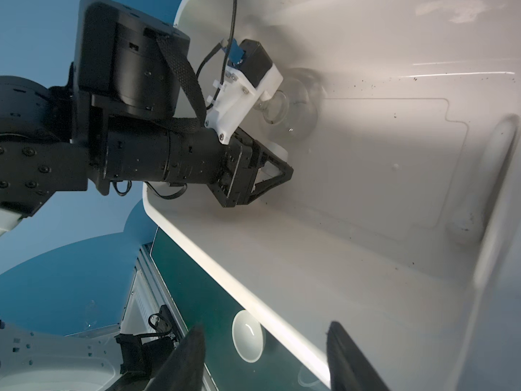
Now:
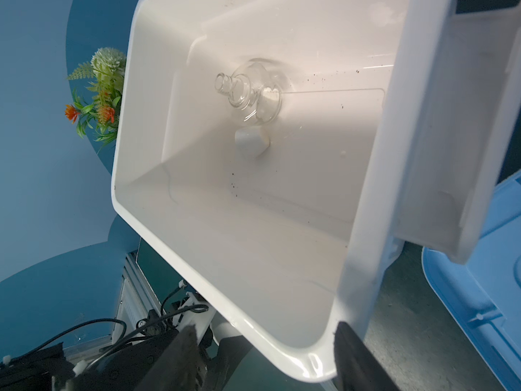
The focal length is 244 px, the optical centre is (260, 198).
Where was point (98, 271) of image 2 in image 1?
[112, 261]
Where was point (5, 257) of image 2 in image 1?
[25, 241]
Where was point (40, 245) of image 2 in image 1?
[59, 231]
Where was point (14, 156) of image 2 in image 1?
hidden
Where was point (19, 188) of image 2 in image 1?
hidden
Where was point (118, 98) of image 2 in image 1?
hidden
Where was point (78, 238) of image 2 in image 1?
[96, 226]
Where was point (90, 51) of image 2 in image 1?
hidden
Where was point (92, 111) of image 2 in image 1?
hidden
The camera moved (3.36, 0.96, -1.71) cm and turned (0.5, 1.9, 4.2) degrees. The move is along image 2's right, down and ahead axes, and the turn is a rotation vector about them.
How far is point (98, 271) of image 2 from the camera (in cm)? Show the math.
Same point in image 1: (112, 261)
Lens distortion: small
Corrected for the turn = (112, 261) rotated by (-0.5, -1.9, -4.2) degrees = (106, 276)
Disparity in x = 106 − 98 = 8 px, too small to triangulate
Estimated depth ≈ 69.5 cm
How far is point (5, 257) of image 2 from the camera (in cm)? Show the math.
Same point in image 1: (25, 241)
Lens distortion: small
Corrected for the turn = (25, 241) rotated by (-0.5, -1.9, -4.2) degrees = (12, 263)
Disparity in x = 12 − 5 = 7 px, too small to triangulate
Estimated depth ≈ 55.1 cm
